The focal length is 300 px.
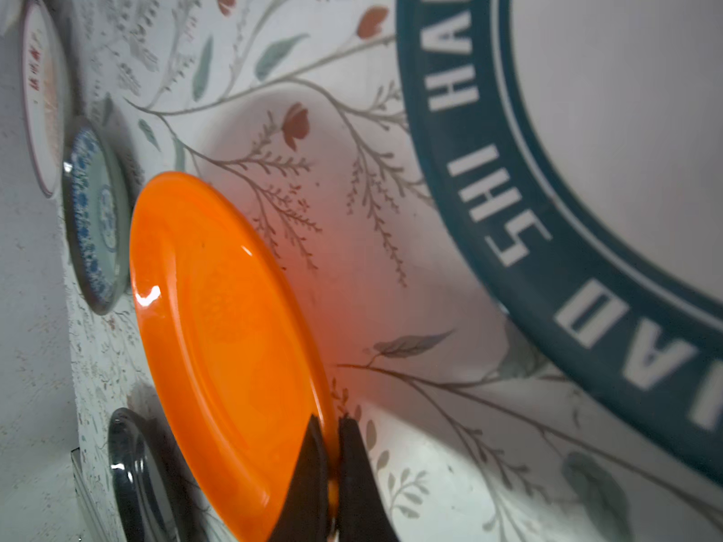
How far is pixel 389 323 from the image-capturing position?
104mm

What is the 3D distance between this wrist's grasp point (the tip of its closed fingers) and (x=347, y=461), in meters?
0.021

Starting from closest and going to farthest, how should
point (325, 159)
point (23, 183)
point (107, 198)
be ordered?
1. point (325, 159)
2. point (107, 198)
3. point (23, 183)

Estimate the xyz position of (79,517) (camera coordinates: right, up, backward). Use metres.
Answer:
(-0.501, -0.410, -0.501)

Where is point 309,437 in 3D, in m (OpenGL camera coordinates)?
(-0.014, -0.042, -0.082)

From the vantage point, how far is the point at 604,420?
0.251 ft

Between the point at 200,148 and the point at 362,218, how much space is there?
0.110 meters

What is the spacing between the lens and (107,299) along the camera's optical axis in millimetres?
242

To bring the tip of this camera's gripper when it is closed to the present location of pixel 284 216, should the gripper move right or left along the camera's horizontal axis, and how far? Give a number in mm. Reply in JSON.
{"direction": "left", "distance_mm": 23}

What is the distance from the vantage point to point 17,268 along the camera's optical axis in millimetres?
386

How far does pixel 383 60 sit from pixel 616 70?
2.28 inches

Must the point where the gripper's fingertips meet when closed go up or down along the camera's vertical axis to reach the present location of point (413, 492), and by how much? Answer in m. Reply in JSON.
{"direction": "down", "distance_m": 0.023}

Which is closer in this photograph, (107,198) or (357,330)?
(357,330)

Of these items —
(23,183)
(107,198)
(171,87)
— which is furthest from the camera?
(23,183)

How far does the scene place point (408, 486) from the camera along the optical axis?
10.8cm

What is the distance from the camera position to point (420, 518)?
107mm

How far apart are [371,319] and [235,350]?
68mm

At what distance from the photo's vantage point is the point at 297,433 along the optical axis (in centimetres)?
11.8

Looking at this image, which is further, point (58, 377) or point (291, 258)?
point (58, 377)

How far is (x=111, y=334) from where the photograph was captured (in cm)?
28.5

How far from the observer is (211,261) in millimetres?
124

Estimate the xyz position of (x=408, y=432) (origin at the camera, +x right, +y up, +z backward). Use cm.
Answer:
(1.5, -5.1, -10.6)

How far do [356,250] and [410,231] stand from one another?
0.070 ft

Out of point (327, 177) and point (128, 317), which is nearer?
point (327, 177)

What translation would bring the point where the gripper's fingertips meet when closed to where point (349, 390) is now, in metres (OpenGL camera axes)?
(0.005, 0.005, -0.022)

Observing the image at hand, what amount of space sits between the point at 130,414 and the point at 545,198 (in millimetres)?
294

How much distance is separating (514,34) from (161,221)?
0.138m
